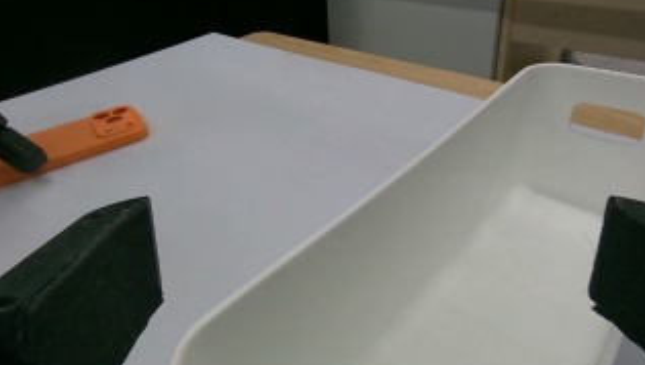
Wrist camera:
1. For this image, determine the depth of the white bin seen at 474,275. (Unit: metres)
0.257
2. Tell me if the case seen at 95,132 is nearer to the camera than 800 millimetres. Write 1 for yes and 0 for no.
1
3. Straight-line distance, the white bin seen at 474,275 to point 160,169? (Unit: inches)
11.1
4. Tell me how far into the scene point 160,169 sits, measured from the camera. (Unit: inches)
15.7
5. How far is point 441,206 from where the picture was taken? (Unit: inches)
9.2
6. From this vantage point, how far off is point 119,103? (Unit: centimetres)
53.5
